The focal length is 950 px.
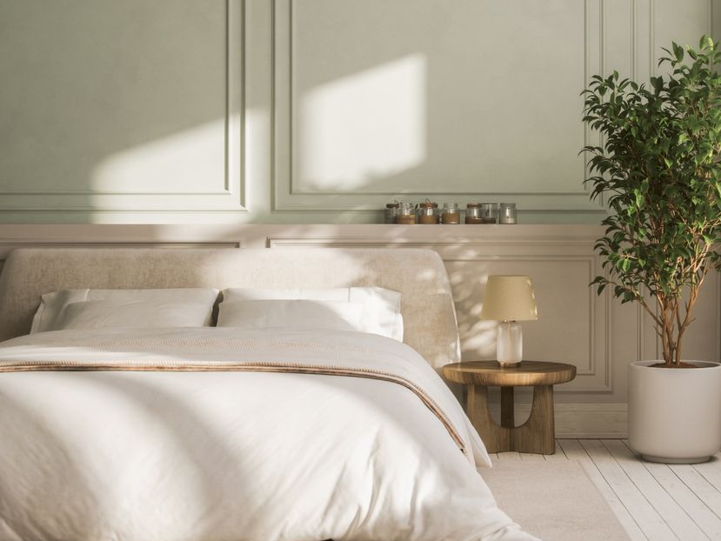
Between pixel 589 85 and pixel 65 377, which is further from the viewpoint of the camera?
pixel 589 85

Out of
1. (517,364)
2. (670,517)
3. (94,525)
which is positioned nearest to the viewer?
(94,525)

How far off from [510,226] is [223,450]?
261cm

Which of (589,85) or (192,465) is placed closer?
(192,465)

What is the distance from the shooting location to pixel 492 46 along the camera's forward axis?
5041 millimetres

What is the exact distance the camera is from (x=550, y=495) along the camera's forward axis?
371 cm

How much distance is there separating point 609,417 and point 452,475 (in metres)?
2.58

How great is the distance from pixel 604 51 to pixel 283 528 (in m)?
3.39

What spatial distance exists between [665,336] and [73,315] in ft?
9.28

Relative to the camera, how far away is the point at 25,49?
17.0 feet

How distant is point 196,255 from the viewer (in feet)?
16.2

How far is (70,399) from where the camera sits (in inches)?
111

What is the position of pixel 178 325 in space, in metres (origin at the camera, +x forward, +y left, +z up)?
(4.47, 0.84, -0.25)

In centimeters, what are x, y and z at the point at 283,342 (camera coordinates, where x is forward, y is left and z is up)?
(345, 28, -26)

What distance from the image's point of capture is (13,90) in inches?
204

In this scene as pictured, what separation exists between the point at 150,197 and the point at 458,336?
1.80m

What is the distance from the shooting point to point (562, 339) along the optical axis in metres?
4.97

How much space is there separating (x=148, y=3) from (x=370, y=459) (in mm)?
3356

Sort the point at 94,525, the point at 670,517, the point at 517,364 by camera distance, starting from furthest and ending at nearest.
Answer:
the point at 517,364
the point at 670,517
the point at 94,525

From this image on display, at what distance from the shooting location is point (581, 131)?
502 cm

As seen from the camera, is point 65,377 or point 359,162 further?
point 359,162

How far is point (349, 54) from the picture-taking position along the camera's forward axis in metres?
5.09

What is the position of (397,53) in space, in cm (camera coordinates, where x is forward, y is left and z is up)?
(508, -20, 116)
